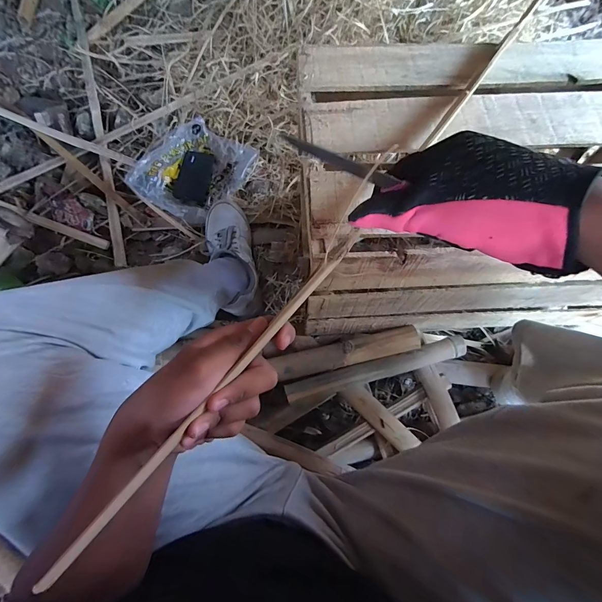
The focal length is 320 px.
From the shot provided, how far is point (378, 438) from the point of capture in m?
0.630

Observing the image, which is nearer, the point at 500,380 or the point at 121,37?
the point at 500,380

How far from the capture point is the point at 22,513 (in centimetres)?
30.2

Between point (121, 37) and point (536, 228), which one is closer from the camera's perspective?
point (536, 228)

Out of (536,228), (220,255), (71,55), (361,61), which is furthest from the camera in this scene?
(71,55)

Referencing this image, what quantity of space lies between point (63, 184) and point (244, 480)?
875 mm

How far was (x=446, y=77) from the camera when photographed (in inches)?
17.29

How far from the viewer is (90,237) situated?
80.6 cm

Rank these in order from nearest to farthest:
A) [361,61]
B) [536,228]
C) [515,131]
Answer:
[536,228], [515,131], [361,61]

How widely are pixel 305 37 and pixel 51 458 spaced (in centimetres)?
98.9

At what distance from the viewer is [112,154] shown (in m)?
0.847

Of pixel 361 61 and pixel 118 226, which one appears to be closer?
pixel 361 61

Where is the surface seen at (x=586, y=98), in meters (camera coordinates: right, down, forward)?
(0.387, -0.275, 0.424)

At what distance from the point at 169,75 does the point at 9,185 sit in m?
0.518

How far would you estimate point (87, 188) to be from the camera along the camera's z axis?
2.729ft

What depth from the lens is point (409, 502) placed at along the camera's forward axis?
34.5cm

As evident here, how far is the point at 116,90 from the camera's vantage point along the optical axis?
905 millimetres

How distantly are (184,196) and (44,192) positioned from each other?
14.37 inches

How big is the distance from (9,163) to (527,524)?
1.277 m

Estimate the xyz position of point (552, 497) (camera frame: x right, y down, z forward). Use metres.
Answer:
(0.196, 0.152, 0.256)

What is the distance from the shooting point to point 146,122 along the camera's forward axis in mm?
862

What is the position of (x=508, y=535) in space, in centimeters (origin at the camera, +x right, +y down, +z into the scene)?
(16.8, 18.9, 26.8)

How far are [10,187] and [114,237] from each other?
33.2cm
